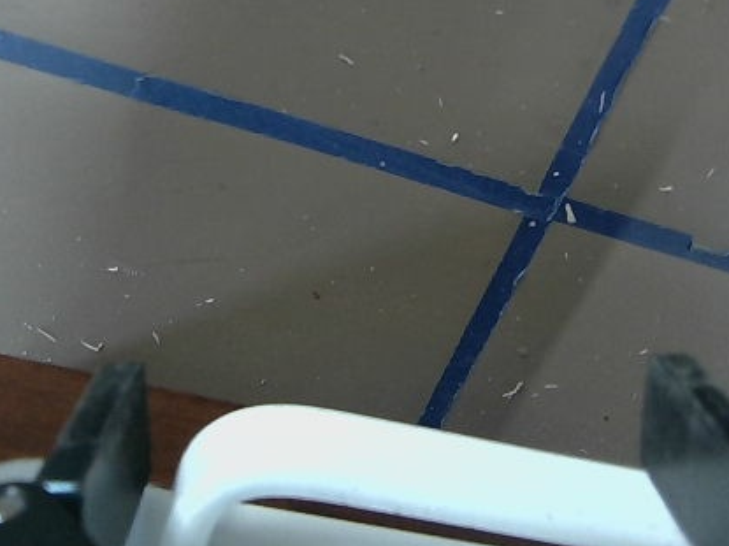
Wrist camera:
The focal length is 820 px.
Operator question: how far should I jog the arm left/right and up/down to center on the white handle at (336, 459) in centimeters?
1.1 cm to the left / 1.5 cm down
